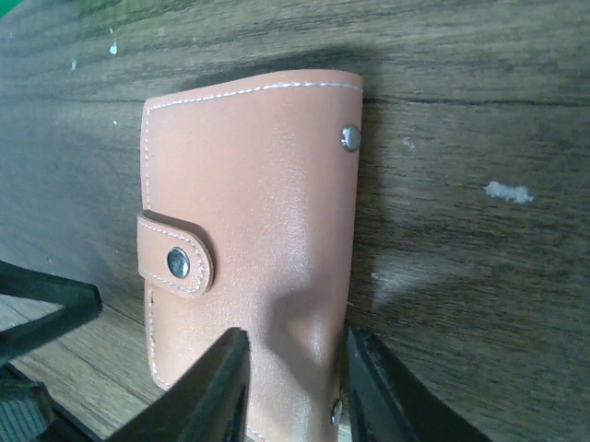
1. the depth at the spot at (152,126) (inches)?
The distance from the camera to the spot at (152,126) is 4.8 in.
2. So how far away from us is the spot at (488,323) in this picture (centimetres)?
The z-distance from the camera to the spot at (488,323) is 8.6 cm.
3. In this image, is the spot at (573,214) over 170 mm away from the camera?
no
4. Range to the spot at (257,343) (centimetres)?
The spot at (257,343) sits 10.2 cm from the camera.
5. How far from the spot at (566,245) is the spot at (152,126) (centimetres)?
The Euclidean distance from the spot at (152,126) to the spot at (566,245) measures 12.2 cm.
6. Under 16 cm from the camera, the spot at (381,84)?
yes
